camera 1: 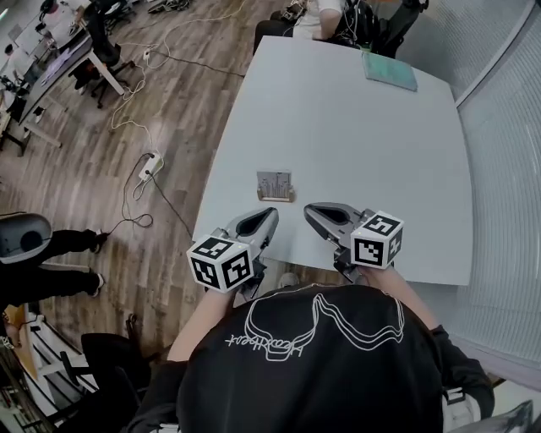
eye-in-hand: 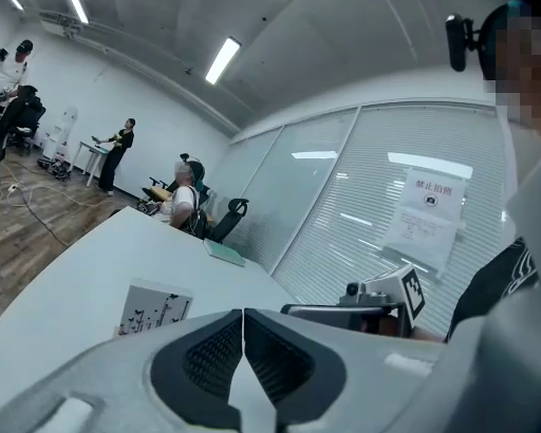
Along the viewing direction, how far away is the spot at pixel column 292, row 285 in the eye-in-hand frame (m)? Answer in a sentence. I'd say 0.964 metres.
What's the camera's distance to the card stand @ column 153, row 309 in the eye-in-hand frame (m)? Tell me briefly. 0.154 metres, roughly.
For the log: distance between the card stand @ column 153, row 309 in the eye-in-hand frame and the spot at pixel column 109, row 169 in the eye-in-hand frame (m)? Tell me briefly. roughly 3.611 metres
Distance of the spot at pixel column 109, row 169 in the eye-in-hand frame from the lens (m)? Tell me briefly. Maybe 2.092 metres.
